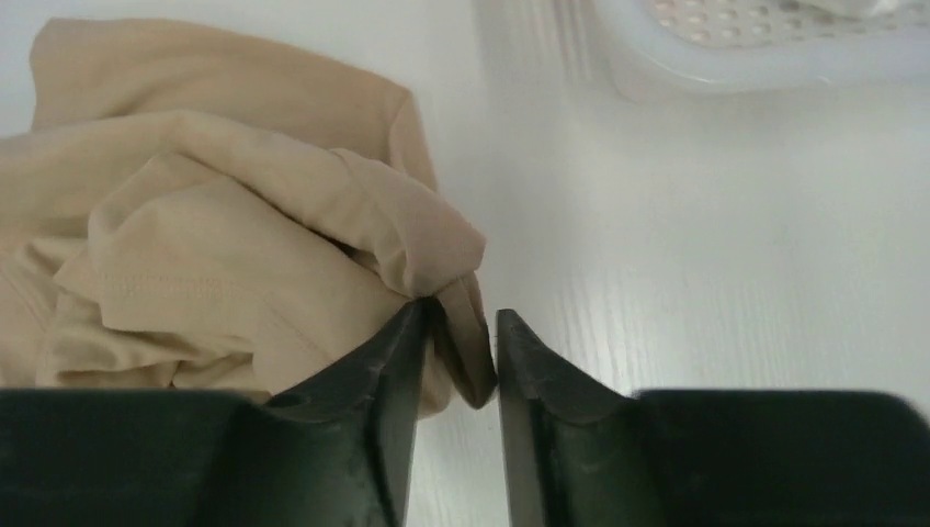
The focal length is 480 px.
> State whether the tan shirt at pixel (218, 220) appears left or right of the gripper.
left
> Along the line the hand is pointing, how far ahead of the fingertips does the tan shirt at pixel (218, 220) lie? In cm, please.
~3.5 cm
